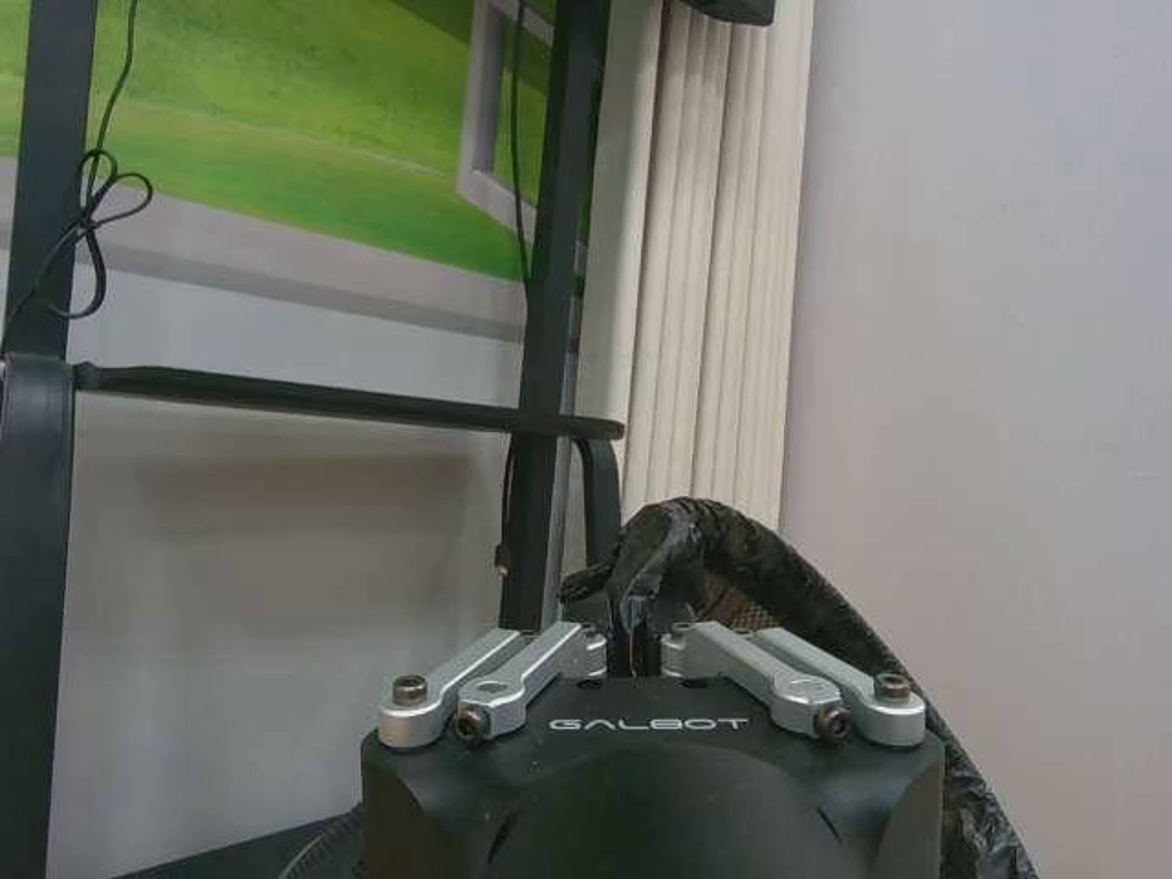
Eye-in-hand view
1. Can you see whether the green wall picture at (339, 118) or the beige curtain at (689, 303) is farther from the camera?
the beige curtain
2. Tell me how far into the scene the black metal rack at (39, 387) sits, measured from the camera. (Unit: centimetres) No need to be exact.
50 cm
